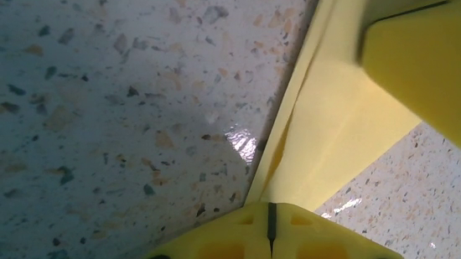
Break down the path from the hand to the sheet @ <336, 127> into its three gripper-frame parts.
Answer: 0.8 inches to the right; 0.8 inches up; 0.8 inches forward
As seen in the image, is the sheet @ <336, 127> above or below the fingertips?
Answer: above
